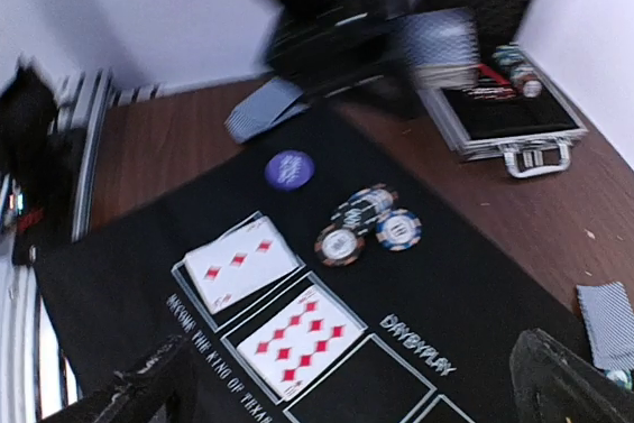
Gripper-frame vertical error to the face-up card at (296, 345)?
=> The gripper should go 15.9 centimetres down.
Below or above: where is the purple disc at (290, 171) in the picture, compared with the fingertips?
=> In the picture, the purple disc at (290, 171) is above the fingertips.
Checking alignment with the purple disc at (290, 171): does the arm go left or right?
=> Easy: left.
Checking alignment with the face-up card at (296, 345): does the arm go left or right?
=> Easy: left.
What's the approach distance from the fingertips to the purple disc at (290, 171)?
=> Approximately 29.1 centimetres.
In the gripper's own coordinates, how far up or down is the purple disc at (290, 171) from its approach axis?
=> It's 8.1 centimetres down.
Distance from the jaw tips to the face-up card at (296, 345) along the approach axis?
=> 13.2 centimetres forward.
